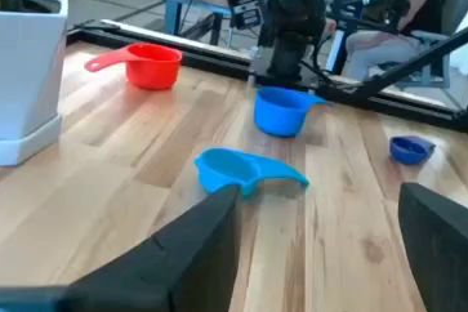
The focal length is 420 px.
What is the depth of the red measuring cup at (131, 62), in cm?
56.4
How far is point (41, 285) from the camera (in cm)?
27.2
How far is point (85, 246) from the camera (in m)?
0.311
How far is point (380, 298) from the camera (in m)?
0.333
